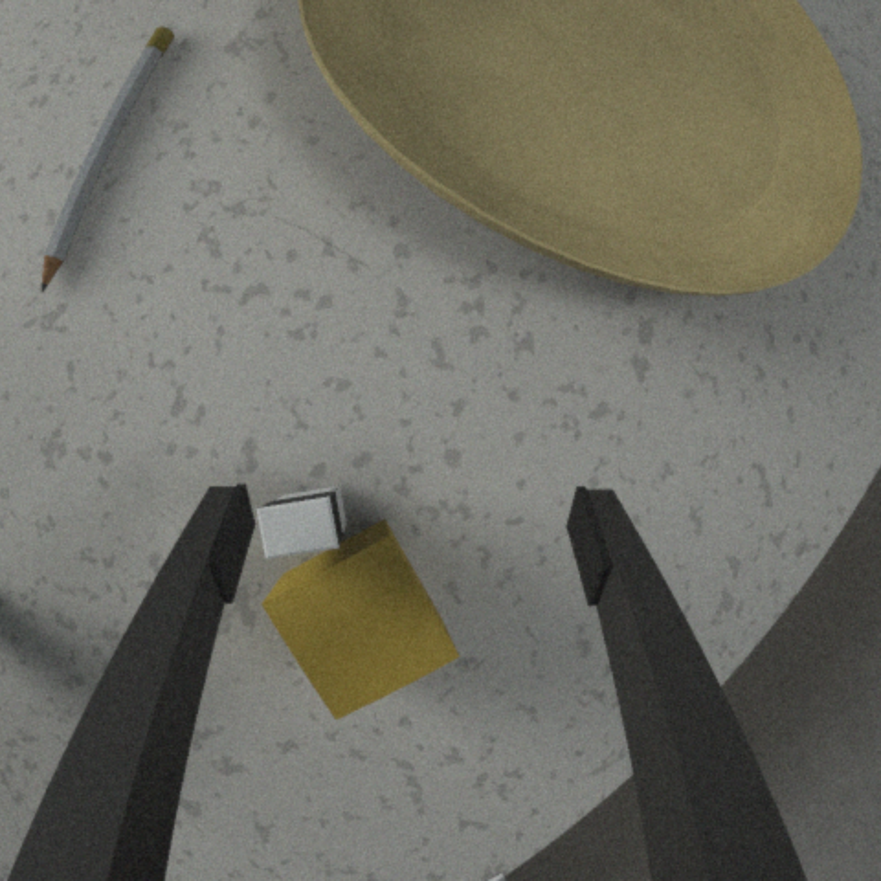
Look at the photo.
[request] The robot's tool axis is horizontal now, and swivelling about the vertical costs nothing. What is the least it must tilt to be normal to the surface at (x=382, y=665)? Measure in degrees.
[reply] Approximately 90 degrees
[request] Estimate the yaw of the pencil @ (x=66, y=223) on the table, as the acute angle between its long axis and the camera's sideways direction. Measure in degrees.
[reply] Approximately 75 degrees
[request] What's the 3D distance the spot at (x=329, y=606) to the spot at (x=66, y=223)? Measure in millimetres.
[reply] Approximately 172 mm
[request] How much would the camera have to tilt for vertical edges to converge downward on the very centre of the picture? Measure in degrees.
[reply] Approximately 8 degrees
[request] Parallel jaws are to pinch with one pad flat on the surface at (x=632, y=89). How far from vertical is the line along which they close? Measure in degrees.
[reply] Approximately 0 degrees
